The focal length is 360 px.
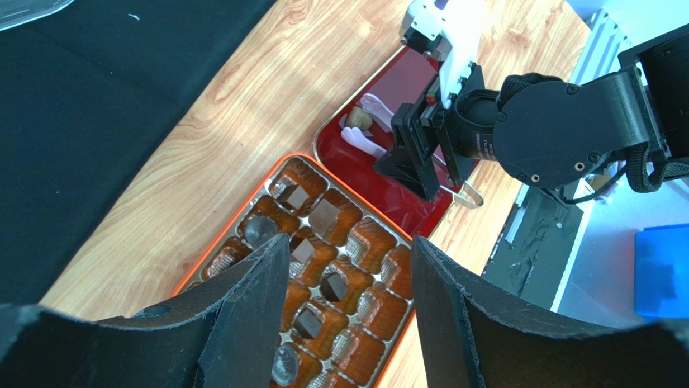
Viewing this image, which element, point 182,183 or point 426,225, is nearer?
point 182,183

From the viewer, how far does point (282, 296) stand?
0.134 metres

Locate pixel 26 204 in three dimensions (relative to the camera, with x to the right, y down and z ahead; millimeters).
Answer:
(-240, 8, 275)

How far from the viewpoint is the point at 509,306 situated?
7.6cm

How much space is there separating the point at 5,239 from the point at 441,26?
1.130ft

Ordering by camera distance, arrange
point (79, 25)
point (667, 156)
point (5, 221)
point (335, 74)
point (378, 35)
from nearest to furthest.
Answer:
point (667, 156)
point (5, 221)
point (79, 25)
point (335, 74)
point (378, 35)

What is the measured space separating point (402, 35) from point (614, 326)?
529 mm

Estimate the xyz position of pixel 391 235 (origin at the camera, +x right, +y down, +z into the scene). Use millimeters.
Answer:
(45, 39, 345)

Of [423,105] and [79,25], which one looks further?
[79,25]

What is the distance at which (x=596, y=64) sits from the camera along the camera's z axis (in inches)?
24.31

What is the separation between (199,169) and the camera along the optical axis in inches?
13.26

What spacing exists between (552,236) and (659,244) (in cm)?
19.2

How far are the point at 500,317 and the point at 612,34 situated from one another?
80.8 centimetres

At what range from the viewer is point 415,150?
0.292 meters

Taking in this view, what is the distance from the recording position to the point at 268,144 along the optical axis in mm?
366

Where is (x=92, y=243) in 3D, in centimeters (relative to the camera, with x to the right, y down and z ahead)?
(-20.4, 4.0, 29.4)

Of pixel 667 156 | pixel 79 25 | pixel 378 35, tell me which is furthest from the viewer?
pixel 378 35

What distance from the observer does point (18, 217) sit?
0.272 m

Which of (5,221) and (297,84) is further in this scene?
(297,84)

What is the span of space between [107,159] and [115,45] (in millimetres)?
103

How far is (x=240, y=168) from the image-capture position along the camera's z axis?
352 mm

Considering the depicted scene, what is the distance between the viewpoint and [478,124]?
27.3 cm

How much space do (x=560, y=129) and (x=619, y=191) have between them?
50.6cm
